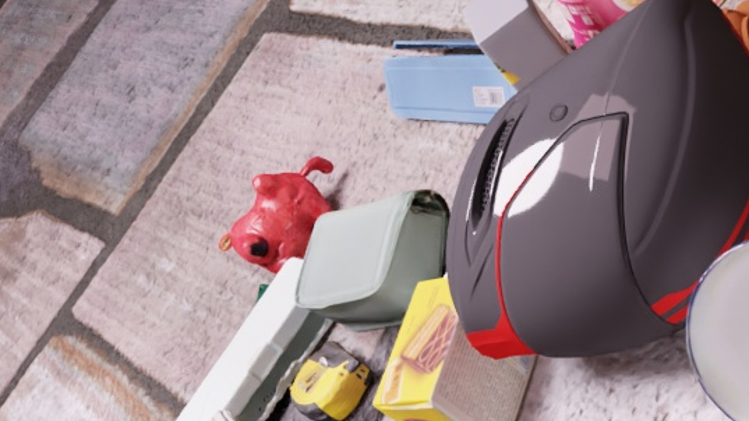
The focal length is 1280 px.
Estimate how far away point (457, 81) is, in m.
1.12
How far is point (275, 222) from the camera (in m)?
1.19
